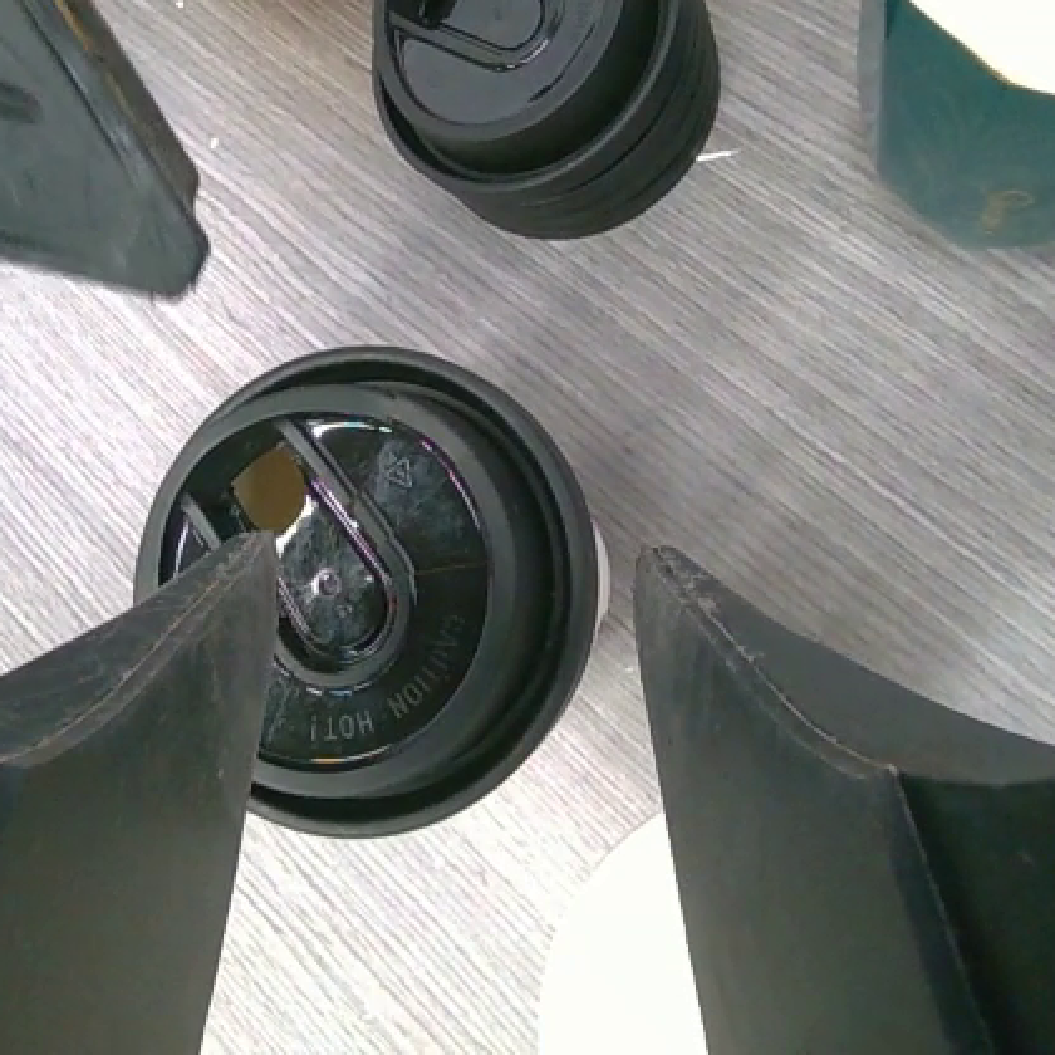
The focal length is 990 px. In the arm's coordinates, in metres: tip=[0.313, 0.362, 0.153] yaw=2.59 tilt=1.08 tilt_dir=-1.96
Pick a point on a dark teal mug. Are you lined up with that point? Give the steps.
Dark teal mug: at (1031, 76)
Spot straight below the gripper: (475, 574)
Error right in the picture ≈ 0.091 m
Error up in the picture ≈ 0.078 m
Picture right, in the arm's axes = (cos(yaw), sin(yaw)) = (cos(2.59), sin(2.59)) = (-0.852, 0.524)
Picture up, in the arm's axes = (-sin(yaw), cos(yaw)) = (-0.524, -0.852)
Move = error right × picture right + error up × picture up = 0.091 × (-0.852, 0.524) + 0.078 × (-0.524, -0.852) = (-0.118, -0.019) m
Goal = tip + move = (0.313, 0.362) + (-0.118, -0.019) = (0.195, 0.343) m
Length of the move = √((-0.118)² + (-0.019)²) = 0.120 m
Lined up (within 0.02 m)? 0.120 ≥ 0.02, so no
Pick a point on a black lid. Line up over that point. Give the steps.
Black lid: at (378, 606)
Spot straight below the gripper: (475, 574)
Error right in the picture ≈ -0.018 m
Error up in the picture ≈ -0.005 m
Picture right, in the arm's axes = (cos(yaw), sin(yaw)) = (cos(2.59), sin(2.59)) = (-0.852, 0.524)
Picture up, in the arm's axes = (-sin(yaw), cos(yaw)) = (-0.524, -0.852)
Move = error right × picture right + error up × picture up = -0.018 × (-0.852, 0.524) + (-0.005) × (-0.524, -0.852) = (0.018, -0.005) m
Goal = tip + move = (0.313, 0.362) + (0.018, -0.005) = (0.331, 0.357) m
Length of the move = √(0.018² + (-0.005)²) = 0.019 m
Lined up already (within 0.02 m)? 0.019 < 0.02, so yes
